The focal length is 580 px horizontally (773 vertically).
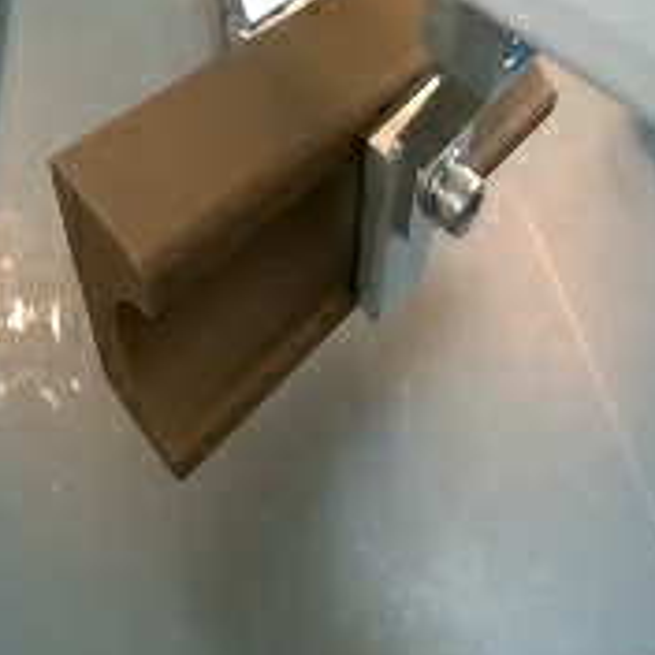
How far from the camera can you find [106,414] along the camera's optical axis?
20.8 cm

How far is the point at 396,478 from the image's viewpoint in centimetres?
20.5

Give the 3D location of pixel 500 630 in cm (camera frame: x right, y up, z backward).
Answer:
(5.5, -7.2, -18.3)

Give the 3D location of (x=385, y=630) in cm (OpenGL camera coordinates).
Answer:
(1.8, -7.1, -18.1)

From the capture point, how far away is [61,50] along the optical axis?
305 millimetres

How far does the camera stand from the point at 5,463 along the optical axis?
19.6 centimetres

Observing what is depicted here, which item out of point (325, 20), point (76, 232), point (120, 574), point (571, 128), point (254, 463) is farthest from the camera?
point (571, 128)

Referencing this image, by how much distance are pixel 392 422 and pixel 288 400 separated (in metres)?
0.039

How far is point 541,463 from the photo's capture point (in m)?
0.212

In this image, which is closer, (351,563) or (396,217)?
(396,217)

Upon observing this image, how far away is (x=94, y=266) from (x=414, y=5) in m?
0.087

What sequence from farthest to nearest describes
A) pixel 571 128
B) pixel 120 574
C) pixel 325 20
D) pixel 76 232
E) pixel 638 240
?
pixel 571 128 > pixel 638 240 > pixel 120 574 > pixel 325 20 > pixel 76 232

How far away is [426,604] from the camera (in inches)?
7.31

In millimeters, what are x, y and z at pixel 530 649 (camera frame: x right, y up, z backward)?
(64, -76, -181)

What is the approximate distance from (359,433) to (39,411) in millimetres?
116

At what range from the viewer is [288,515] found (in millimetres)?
196

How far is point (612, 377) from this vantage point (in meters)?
0.233

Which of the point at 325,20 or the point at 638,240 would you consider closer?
the point at 325,20

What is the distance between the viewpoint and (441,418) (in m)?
0.218

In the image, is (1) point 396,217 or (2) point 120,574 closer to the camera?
(1) point 396,217

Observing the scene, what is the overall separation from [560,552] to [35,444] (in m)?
0.184

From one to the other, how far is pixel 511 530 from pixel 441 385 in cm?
4.8

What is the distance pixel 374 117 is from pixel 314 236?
1.02 inches
